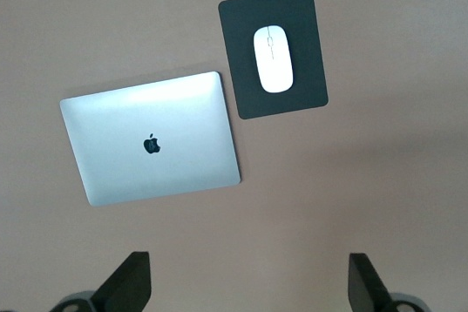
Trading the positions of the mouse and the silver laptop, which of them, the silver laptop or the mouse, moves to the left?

The mouse

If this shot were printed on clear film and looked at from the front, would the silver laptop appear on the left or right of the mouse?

Left

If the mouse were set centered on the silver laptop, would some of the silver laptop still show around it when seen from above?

Yes

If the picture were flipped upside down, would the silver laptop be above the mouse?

Yes

